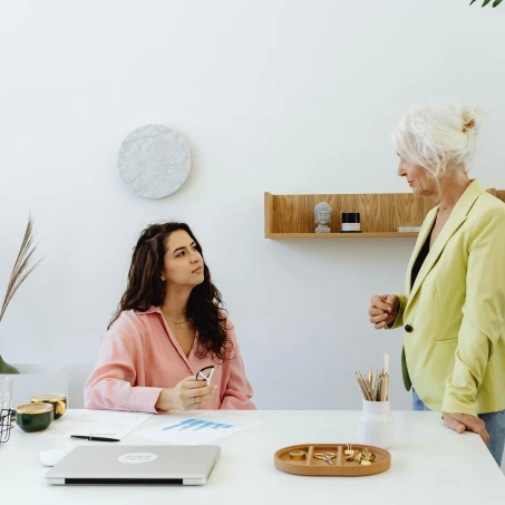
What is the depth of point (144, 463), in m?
1.66
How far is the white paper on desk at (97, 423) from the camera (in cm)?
210.5
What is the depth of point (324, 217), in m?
3.35
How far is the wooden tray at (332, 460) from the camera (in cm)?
164.1
